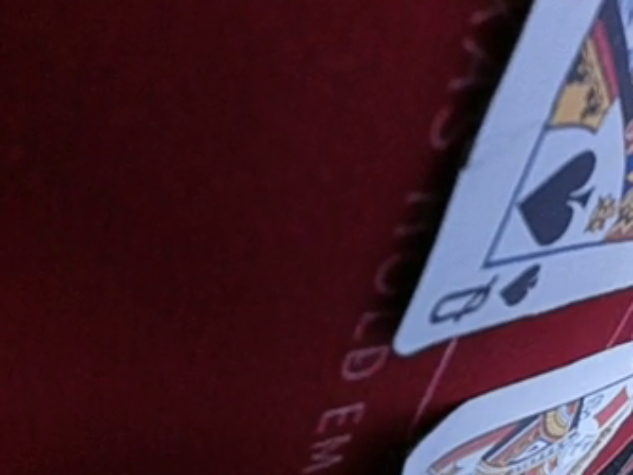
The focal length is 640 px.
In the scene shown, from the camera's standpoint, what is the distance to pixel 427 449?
8.1 centimetres

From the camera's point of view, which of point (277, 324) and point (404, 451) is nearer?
point (277, 324)

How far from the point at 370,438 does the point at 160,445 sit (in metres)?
0.027

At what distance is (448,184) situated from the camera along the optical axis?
0.054m

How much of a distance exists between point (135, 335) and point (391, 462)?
0.147ft

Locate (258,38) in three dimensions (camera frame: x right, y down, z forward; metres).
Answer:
(-0.004, -0.012, 0.038)

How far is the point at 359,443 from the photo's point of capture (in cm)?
7.1

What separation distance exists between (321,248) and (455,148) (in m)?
0.014

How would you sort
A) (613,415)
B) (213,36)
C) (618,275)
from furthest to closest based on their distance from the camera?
(613,415) > (618,275) > (213,36)

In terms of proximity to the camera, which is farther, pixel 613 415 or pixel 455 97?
pixel 613 415

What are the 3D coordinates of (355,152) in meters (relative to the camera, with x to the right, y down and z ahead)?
(0.003, -0.006, 0.047)

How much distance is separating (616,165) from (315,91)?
1.67 inches

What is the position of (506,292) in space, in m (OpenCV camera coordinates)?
(0.021, 0.006, 0.069)

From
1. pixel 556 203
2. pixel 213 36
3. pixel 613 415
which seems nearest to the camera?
pixel 213 36

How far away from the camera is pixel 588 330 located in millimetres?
90

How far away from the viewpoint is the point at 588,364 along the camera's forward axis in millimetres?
98

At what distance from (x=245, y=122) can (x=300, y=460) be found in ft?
0.133

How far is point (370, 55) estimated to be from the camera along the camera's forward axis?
4.2cm

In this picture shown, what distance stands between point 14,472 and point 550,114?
2.19 inches

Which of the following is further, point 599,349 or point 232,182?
point 599,349

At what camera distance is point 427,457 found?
0.082 m

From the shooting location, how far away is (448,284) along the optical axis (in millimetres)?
61

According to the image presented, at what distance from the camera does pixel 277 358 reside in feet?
0.181
